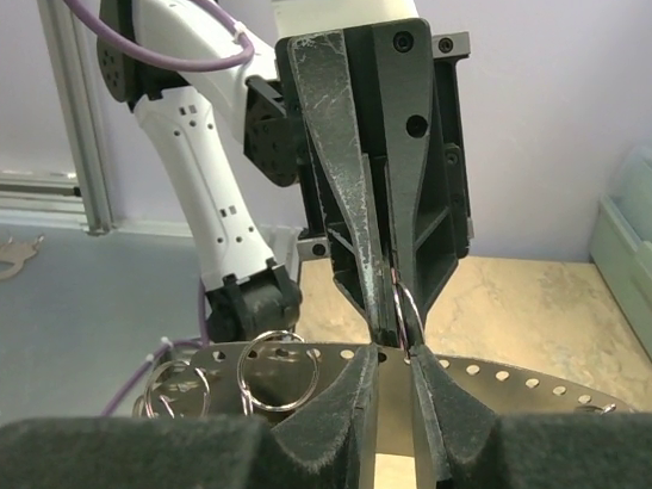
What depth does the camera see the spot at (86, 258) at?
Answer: 774mm
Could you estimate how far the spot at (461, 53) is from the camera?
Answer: 202mm
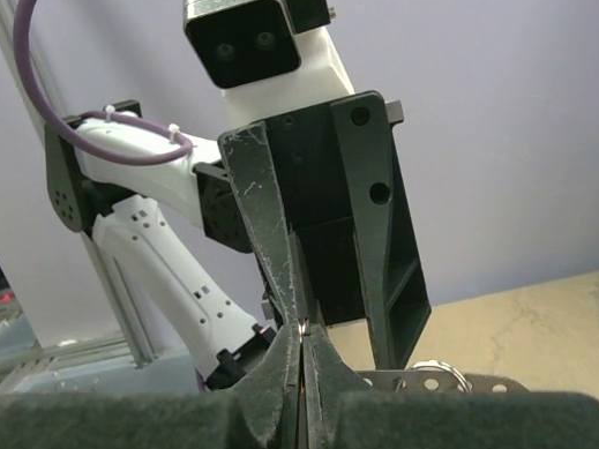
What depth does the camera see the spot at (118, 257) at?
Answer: 517mm
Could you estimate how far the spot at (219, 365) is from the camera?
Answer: 471mm
